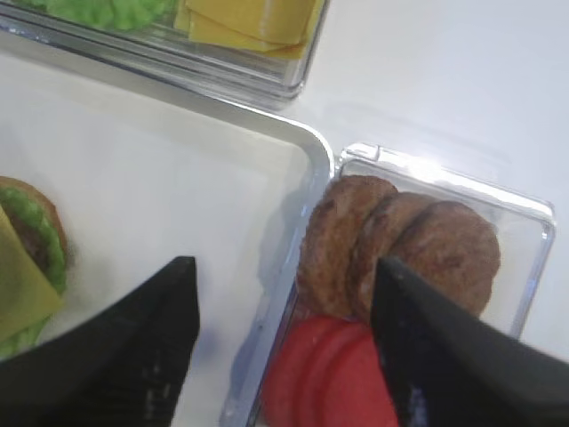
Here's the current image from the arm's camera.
How far into the scene is the cheese at 28,298, counting from the camera?
=> About 0.255 m
Teleop question: on the wrist feed, do I drive up or down to aim at the cheese at 28,298?
=> Down
Is the gripper currently to the right of the cheese at 28,298, so that it must move left? (Y/N)
=> Y
